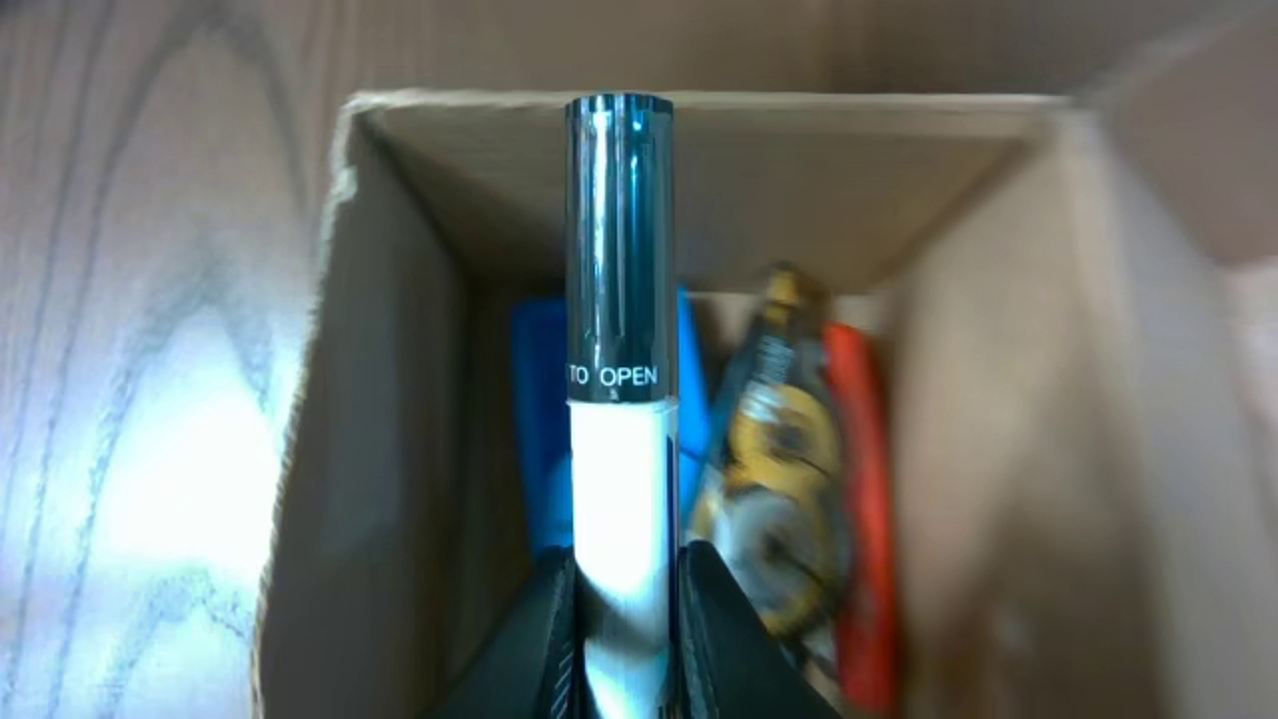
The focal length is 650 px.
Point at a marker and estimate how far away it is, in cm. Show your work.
Position in the image: (624, 340)
Opposite edges: (570, 406), (675, 406)
Apparent size = 675 − 570 = 105 px
True size ≈ 1.4 cm
Depth = focal length × true size ÷ apparent size = 650 × 1.4 ÷ 105 = 8.7 cm
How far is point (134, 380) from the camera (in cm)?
20.8
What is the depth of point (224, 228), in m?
0.221
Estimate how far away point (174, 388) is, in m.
0.208
